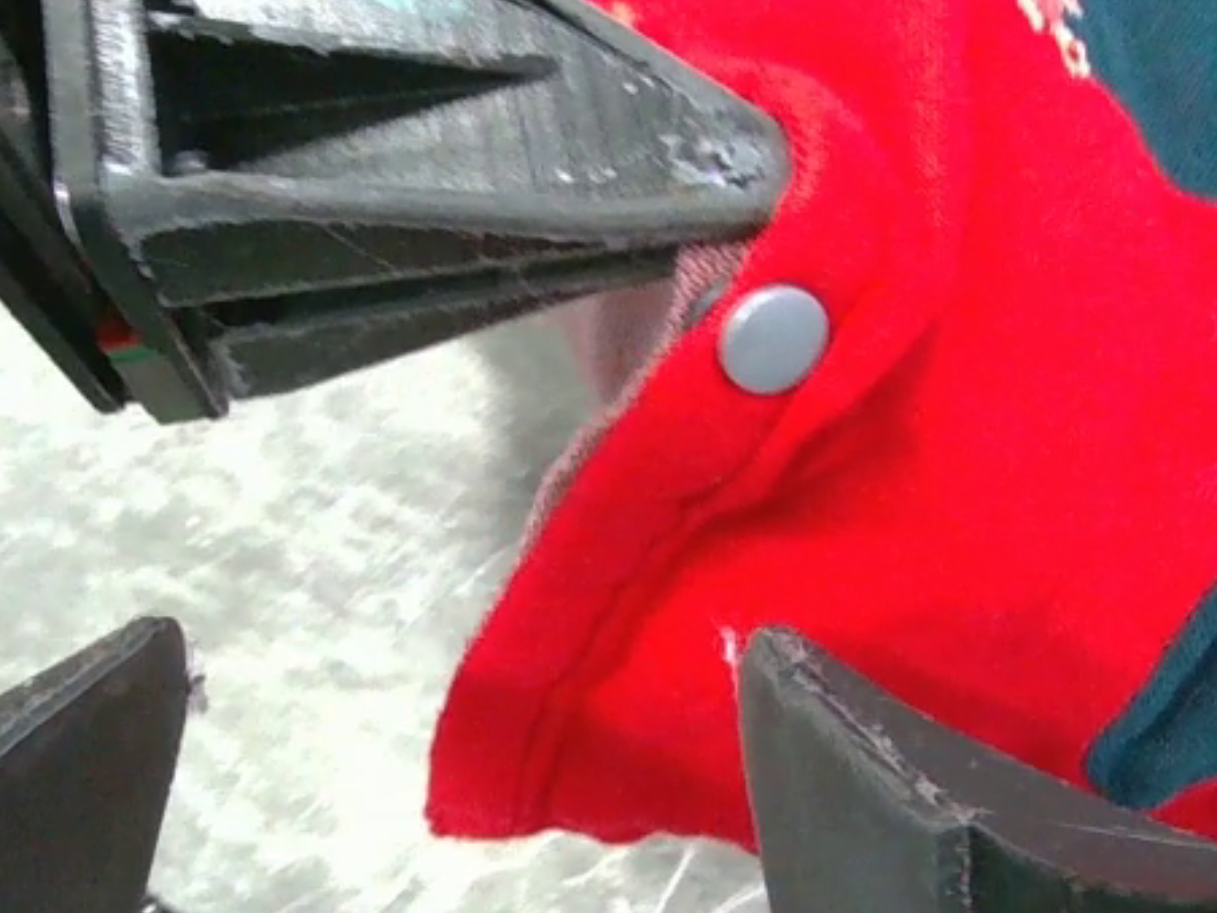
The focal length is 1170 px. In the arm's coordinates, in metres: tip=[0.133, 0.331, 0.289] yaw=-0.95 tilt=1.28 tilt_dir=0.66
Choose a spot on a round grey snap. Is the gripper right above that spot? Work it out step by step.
Round grey snap: at (774, 327)
Where the gripper would land: (515, 741)
Offset right in the picture ≈ 0.042 m
Offset up in the picture ≈ 0.034 m
Picture right, in the arm's axes = (cos(yaw), sin(yaw)) = (cos(-0.95), sin(-0.95)) = (0.582, -0.813)
Picture up, in the arm's axes = (-sin(yaw), cos(yaw)) = (0.813, 0.582)
Move = offset right × picture right + offset up × picture up = 0.042 × (0.582, -0.813) + 0.034 × (0.813, 0.582) = (0.052, -0.014) m
Target = tip + move = (0.133, 0.331) + (0.052, -0.014) = (0.185, 0.317) m
Length of the move = √(0.052² + (-0.014)²) = 0.054 m
Lined up (within 0.02 m)? 0.054 ≥ 0.02, so no
